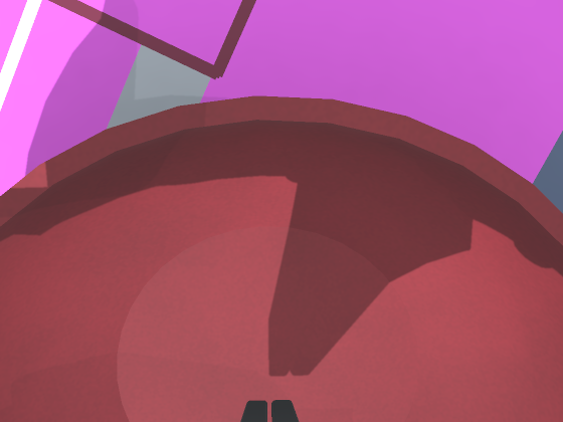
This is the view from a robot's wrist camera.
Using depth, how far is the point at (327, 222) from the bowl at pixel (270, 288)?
Around 17 mm.
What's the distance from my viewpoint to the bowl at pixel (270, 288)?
Around 118 mm.
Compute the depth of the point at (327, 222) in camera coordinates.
Around 113 mm.
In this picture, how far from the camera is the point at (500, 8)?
Around 112 mm.
